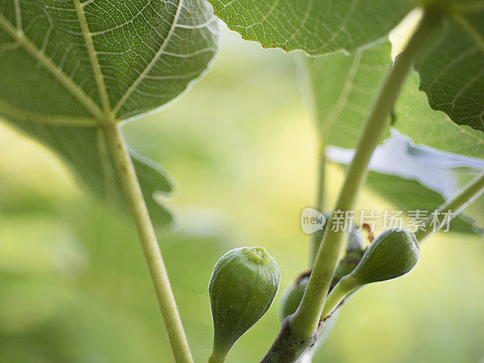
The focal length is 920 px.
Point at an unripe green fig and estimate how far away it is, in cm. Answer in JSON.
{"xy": [241, 294], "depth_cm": 23.5}
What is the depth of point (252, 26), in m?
0.240
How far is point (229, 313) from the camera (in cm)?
23.7
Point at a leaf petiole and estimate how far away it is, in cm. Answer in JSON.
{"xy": [354, 181], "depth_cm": 22.4}
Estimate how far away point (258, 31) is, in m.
0.240
